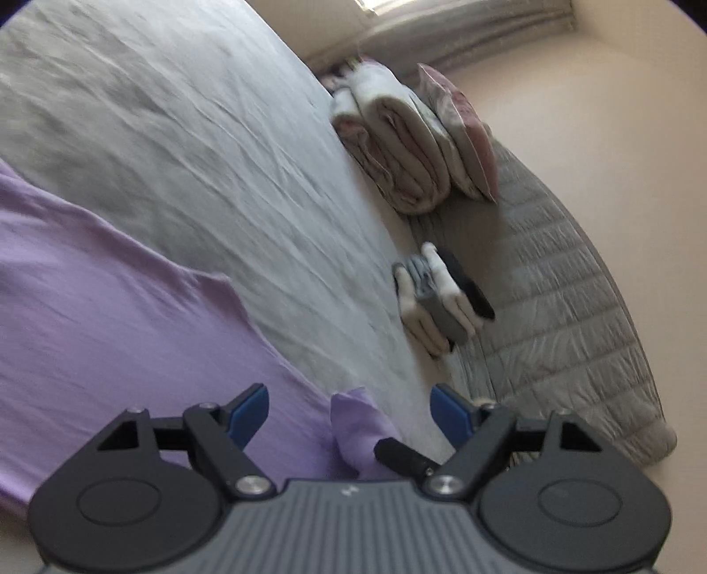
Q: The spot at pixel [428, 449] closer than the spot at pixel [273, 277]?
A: No
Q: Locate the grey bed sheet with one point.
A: [176, 132]
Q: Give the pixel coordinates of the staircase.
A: No staircase in view
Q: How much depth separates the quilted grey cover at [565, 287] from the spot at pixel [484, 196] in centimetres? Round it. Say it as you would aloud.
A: Thirty centimetres
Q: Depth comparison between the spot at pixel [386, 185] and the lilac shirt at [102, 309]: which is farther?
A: The spot at pixel [386, 185]
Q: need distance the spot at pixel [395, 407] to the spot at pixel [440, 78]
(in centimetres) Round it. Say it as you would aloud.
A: One hundred forty-six centimetres
